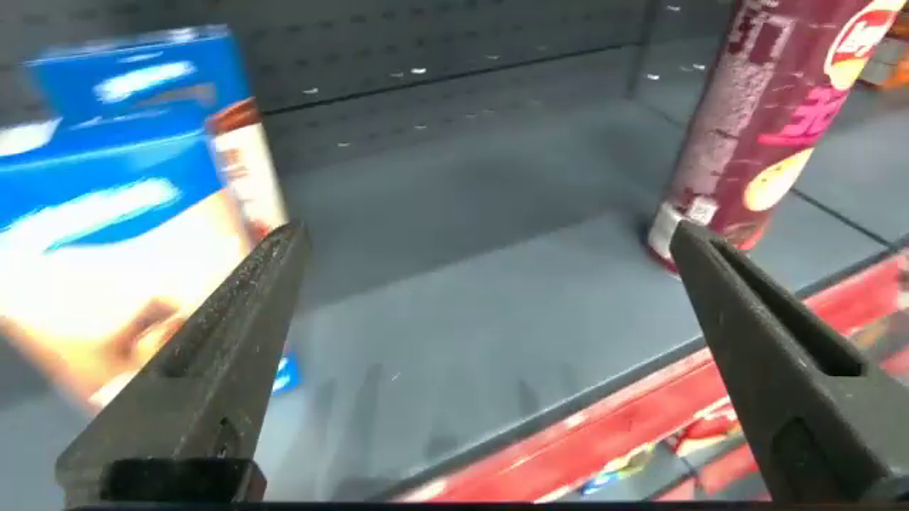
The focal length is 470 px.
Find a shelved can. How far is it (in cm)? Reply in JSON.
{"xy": [800, 44], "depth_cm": 20.9}
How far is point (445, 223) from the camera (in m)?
0.340
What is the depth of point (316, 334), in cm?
26.6
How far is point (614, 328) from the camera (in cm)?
27.7
